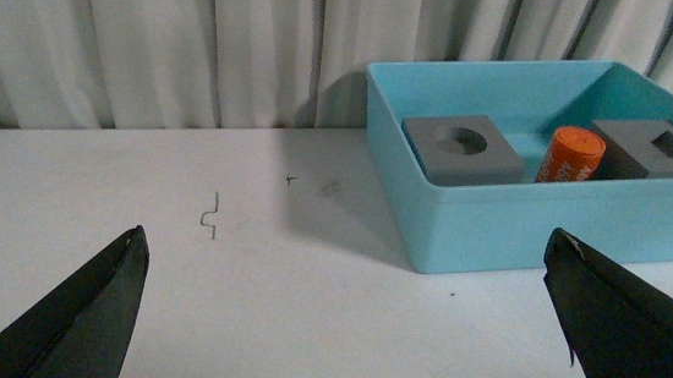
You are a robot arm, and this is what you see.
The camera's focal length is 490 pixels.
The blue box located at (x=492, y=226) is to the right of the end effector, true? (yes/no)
yes

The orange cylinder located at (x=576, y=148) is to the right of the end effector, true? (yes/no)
yes

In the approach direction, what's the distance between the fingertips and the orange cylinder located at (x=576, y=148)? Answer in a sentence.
Along the tool axis, the orange cylinder located at (x=576, y=148) sits beyond the tool tip by 0.294 meters.

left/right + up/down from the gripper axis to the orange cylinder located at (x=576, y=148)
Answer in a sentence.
Aligning the claw with the orange cylinder located at (x=576, y=148) in gripper coordinates takes 0.249 meters to the right and 0.164 meters down.

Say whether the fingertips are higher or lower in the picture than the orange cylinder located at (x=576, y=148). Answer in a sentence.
In the picture, the fingertips appear lower than the orange cylinder located at (x=576, y=148).

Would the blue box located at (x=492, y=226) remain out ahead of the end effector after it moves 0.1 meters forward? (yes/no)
yes

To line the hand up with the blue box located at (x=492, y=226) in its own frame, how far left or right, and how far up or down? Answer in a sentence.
The in-plane displacement from the gripper axis to the blue box located at (x=492, y=226) amounts to 0.154 meters to the right and 0.196 meters down.

